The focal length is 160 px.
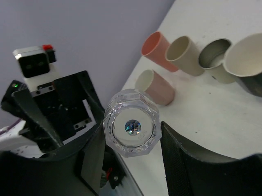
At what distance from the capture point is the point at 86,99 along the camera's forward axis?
0.28 metres

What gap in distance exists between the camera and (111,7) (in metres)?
0.68

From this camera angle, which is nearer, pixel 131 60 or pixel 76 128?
pixel 76 128

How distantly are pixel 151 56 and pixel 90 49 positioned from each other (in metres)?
0.35

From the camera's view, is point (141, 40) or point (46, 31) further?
point (141, 40)

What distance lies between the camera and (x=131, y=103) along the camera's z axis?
0.437ft

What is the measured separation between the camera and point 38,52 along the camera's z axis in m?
0.25

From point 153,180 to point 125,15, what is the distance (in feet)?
2.52

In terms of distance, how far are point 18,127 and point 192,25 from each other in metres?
0.63

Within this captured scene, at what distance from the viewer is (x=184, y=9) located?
657 millimetres

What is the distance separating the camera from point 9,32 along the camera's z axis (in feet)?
1.89

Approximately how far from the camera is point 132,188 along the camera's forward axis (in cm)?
47.6

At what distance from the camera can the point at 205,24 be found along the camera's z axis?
1.724 feet

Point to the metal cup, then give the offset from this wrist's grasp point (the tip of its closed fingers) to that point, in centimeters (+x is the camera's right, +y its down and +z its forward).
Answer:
(215, 53), offset (19.6, -13.1, 23.6)

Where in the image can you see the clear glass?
[131,127]

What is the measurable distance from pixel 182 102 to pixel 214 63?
0.443 ft

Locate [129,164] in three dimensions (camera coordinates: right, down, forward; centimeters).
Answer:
(-1.4, 21.1, 52.9)

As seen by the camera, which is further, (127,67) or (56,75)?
(127,67)

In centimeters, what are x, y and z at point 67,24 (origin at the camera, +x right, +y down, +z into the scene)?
(-26.9, -30.7, 64.0)

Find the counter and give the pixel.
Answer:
(213, 115)
